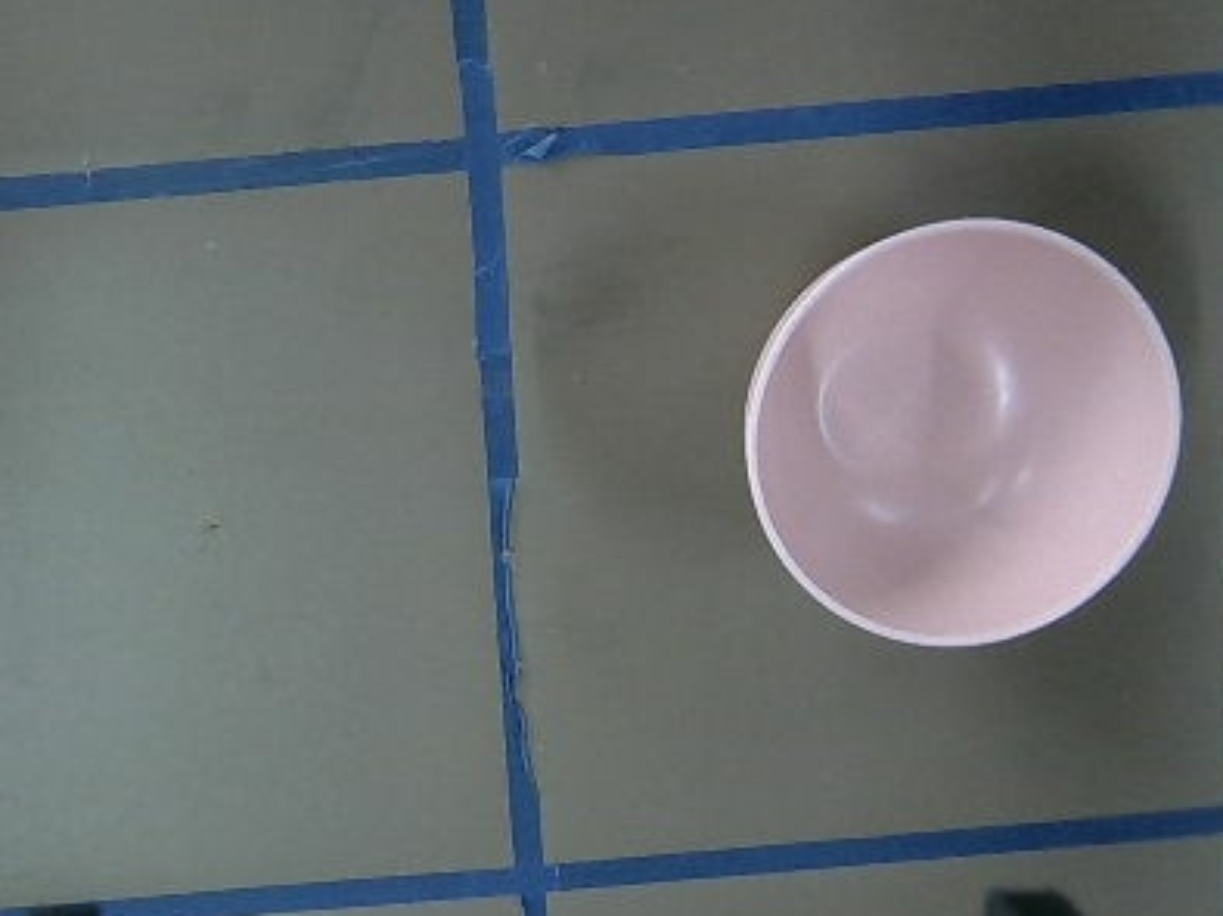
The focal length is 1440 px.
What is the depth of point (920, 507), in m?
0.440
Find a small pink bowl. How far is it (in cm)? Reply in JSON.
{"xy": [963, 408], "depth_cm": 43.5}
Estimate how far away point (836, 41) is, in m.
0.421
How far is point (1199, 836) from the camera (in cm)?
47.1
